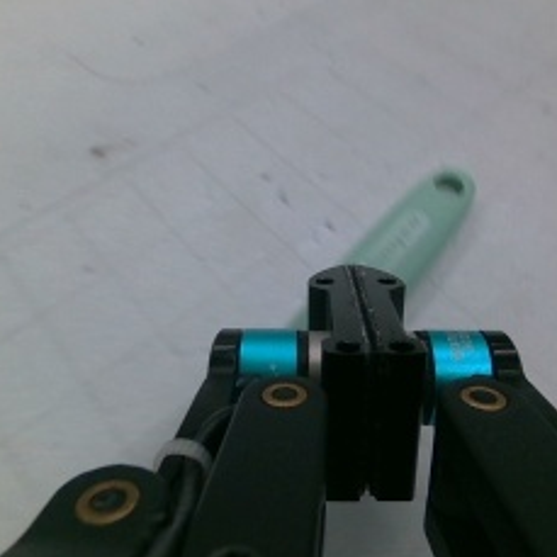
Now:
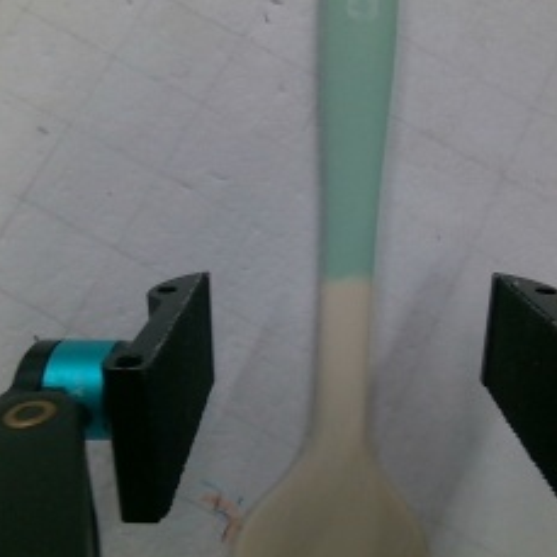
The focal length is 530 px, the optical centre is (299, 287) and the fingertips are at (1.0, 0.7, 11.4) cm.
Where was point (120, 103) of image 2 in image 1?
[158, 268]
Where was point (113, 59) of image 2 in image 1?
[173, 235]
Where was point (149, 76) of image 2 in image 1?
[194, 254]
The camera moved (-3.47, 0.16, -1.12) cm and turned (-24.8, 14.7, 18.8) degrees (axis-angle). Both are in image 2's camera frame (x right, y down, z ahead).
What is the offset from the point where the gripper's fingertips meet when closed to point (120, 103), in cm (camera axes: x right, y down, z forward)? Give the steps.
Same point in image 1: (158, 268)
Lens distortion: small
With the camera's turn undone = (158, 268) rotated by (24.8, -14.7, -18.8) degrees = (-67, 92)
Shift in x = -67 − 120 = -187 px
Pixels from centre = -67 − 299 = -366 px
Depth = (focal length × move right − pixels from centre × move ahead) / shift = (530 × (-3.47) − (-366) × (-1.12)) / (-187) = (-1839.1 − 409.92) / (-187) = -2249.02 / (-187) = 12.0 cm
Right of the camera = (x − centre x) × depth / focal length = (120 − 299) × 12.0 / 530 = -4.1 cm
Down from the camera = (y − centre y) × depth / focal length = (103 − 287) × 12.0 / 530 = -4.2 cm
From the fingertips = (right, down, depth) − fingertips = (-4.1, -4.2, 12.0) − (1.0, 0.7, 11.4) = (-5.1, -4.9, 0.6) cm
Between the fingers? no
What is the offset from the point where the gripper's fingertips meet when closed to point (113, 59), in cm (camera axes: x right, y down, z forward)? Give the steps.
Same point in image 1: (173, 235)
Lens distortion: small
With the camera's turn undone = (173, 235) rotated by (24.8, -14.7, -18.8) degrees = (-71, 43)
Shift in x = -71 − 113 = -184 px
Pixels from centre = -71 − 299 = -370 px
Depth = (focal length × move right − pixels from centre × move ahead) / shift = (530 × (-3.47) − (-370) × (-1.12)) / (-184) = (-1839.1 − 414.4) / (-184) = -2253.5 / (-184) = 12.2 cm
Right of the camera = (x − centre x) × depth / focal length = (113 − 299) × 12.2 / 530 = -4.3 cm
Down from the camera = (y − centre y) × depth / focal length = (59 − 287) × 12.2 / 530 = -5.2 cm
From the fingertips = (right, down, depth) − fingertips = (-4.3, -5.2, 12.2) − (1.0, 0.7, 11.4) = (-5.3, -5.9, 0.8) cm
Between the fingers? no
